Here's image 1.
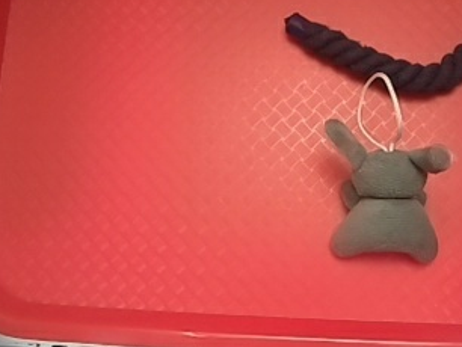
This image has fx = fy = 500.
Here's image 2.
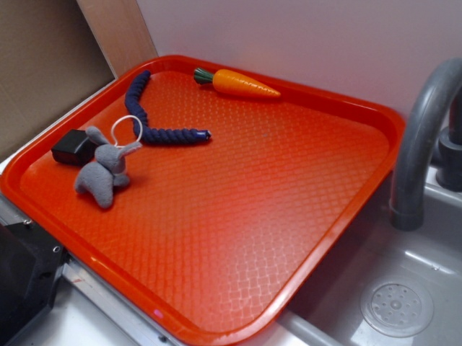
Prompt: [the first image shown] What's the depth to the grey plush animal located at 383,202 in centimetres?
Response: 23.9 cm

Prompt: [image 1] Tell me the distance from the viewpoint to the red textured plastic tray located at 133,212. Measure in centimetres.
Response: 28.4 cm

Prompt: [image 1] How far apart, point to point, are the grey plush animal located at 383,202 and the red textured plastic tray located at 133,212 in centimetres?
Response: 13.7 cm

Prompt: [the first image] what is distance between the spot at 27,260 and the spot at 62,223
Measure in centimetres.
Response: 2.9 cm

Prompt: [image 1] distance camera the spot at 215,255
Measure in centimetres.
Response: 27.4 cm

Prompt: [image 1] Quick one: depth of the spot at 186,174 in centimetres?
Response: 28.3 cm

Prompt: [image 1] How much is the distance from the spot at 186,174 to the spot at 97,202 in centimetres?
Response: 5.3 cm

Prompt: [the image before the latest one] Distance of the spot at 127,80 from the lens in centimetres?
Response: 29.7 cm

